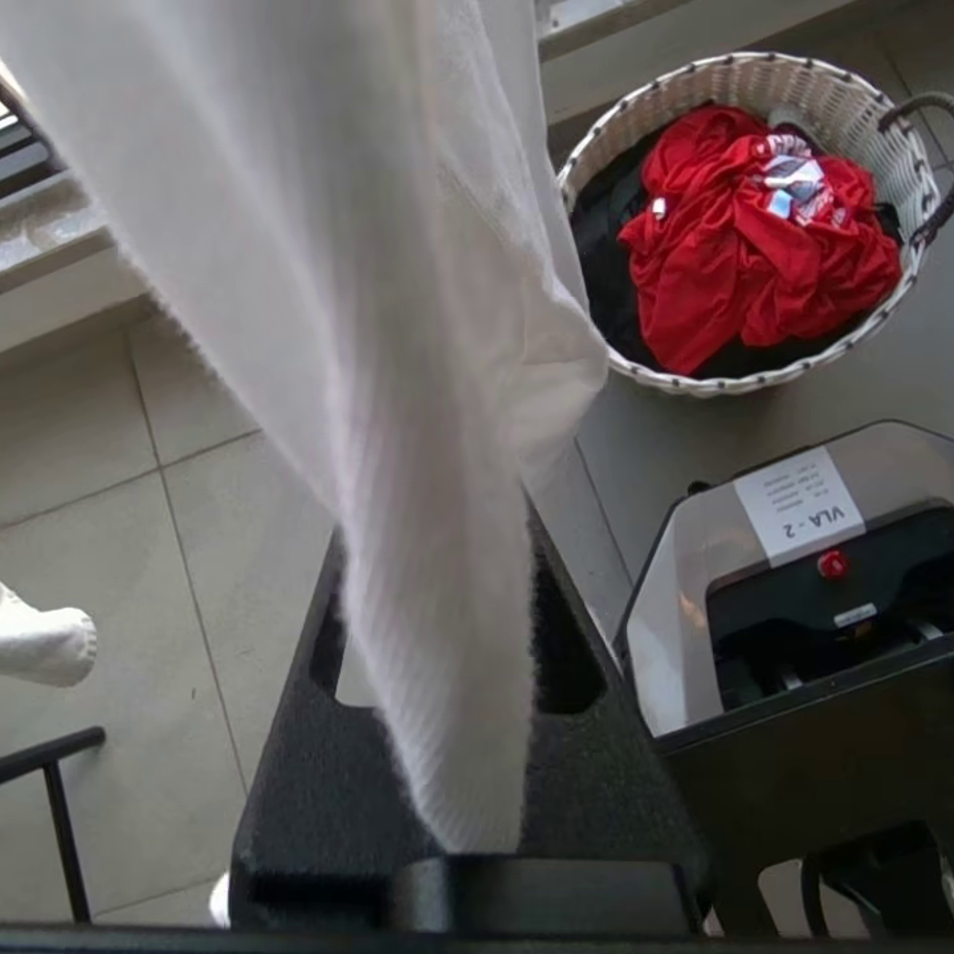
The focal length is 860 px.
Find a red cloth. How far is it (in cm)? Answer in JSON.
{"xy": [759, 276], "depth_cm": 86.6}
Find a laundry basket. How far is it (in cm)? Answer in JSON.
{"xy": [790, 88], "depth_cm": 93.6}
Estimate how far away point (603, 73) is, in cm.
119.8
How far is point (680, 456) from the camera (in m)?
1.200
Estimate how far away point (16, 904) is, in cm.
134.6
